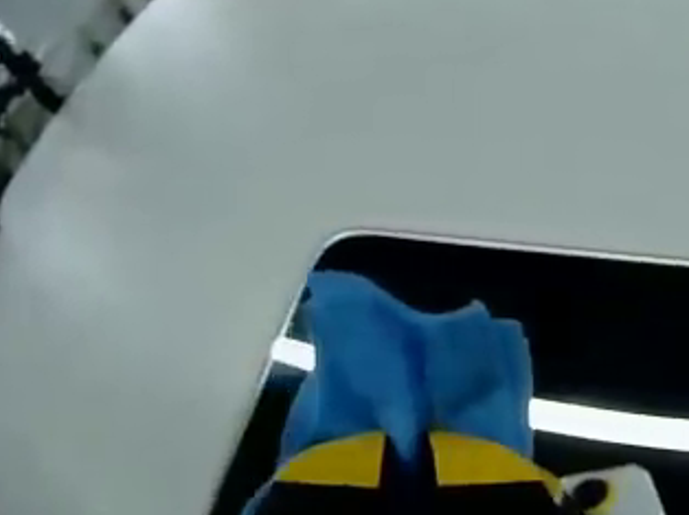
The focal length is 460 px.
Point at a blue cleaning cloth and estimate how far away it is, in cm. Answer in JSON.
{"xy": [407, 371], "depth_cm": 11.5}
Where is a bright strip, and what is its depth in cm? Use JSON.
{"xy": [567, 419], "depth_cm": 11.7}
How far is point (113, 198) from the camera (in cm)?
31.3
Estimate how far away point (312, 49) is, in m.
0.300
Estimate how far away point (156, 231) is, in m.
0.260
